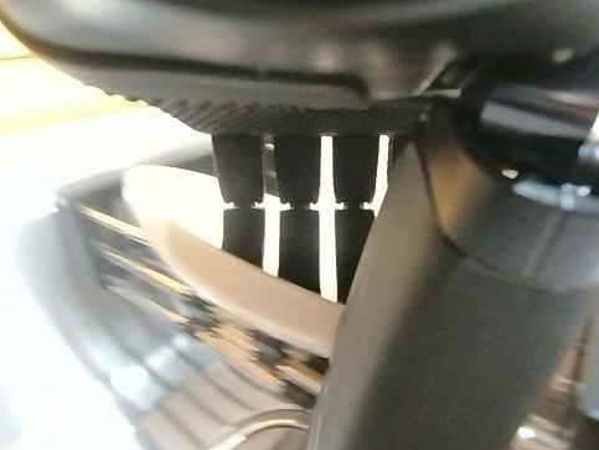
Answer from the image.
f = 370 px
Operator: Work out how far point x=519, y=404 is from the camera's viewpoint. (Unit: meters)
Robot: 0.054
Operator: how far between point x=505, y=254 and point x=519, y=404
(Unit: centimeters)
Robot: 2.6
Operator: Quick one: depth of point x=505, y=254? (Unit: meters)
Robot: 0.046
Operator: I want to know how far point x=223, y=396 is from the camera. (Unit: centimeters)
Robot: 32.7
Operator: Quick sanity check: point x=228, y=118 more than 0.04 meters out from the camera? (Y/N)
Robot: Y
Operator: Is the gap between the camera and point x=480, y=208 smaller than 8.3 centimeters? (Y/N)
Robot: Y
